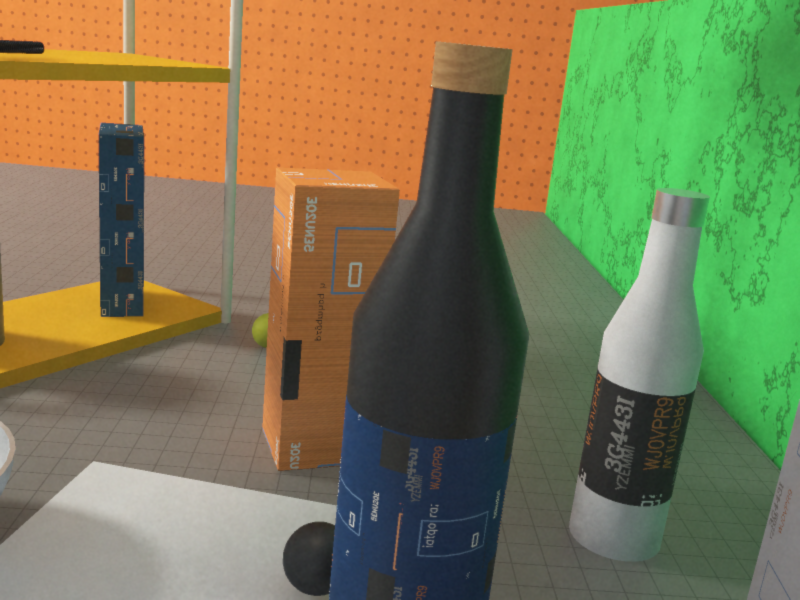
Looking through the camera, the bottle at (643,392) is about 50 centimeters away.
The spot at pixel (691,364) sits 50 centimeters from the camera.
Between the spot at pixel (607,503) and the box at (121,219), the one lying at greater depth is the box at (121,219).
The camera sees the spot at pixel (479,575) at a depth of 37 centimeters.
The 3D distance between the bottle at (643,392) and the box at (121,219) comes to 52 centimeters.
